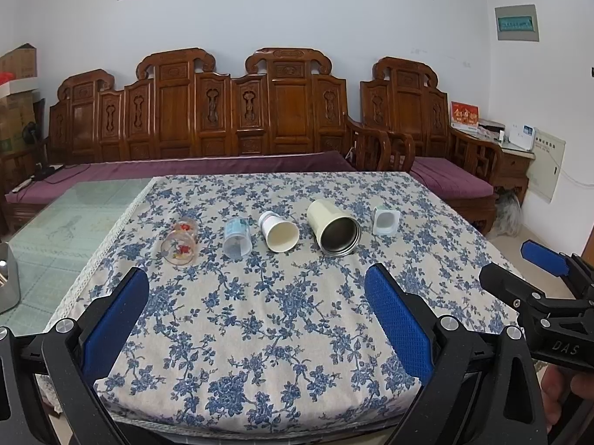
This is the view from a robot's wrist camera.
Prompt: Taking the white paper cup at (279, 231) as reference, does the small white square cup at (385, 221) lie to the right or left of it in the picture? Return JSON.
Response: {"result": "right"}

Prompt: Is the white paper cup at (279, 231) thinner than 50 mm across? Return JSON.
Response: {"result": false}

